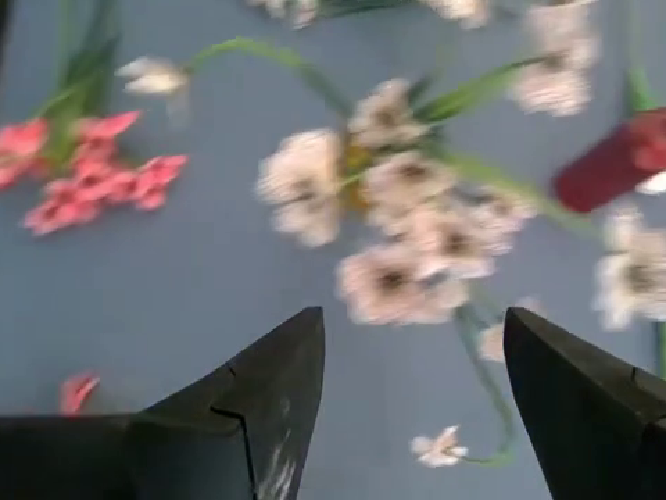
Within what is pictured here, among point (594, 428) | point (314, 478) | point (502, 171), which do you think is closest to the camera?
point (594, 428)

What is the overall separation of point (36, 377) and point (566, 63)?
59.0 centimetres

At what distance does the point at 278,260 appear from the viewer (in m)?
0.419

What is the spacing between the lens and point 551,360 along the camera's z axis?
0.078 m

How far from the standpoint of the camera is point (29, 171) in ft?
1.412

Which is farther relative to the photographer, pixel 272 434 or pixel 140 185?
pixel 140 185

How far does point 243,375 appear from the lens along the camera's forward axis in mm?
72

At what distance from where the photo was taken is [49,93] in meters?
0.458

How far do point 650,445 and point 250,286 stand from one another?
0.377 m

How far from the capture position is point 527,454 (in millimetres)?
377

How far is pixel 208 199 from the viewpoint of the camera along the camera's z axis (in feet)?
1.419

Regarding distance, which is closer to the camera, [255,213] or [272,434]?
[272,434]

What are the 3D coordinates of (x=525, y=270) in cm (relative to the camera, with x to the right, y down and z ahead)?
(18.3, 1.9, 41.3)

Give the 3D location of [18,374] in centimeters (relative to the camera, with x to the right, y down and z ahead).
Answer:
(-26.3, 10.4, 39.9)

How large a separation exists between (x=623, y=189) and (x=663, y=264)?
12.1cm

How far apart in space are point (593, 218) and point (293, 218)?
29.4 centimetres

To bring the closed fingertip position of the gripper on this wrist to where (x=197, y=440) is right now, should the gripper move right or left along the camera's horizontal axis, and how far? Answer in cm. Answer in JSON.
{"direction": "left", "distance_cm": 3.5}

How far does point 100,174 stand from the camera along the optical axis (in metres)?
0.401

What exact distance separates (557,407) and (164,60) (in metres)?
0.492

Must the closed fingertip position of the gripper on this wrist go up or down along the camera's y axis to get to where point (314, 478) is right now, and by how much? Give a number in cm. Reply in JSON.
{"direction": "down", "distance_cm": 17.2}

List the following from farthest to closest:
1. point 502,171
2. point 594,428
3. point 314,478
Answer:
1. point 502,171
2. point 314,478
3. point 594,428

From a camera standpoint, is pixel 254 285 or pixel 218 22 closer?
pixel 254 285

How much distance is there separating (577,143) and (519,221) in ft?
0.357

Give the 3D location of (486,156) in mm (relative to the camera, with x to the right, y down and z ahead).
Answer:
(154, -94, 439)

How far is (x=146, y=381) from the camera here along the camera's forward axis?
0.396 m

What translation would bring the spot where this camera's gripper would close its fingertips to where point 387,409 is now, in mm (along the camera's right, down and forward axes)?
(28, 119, 280)

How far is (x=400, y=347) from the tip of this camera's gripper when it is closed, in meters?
0.303
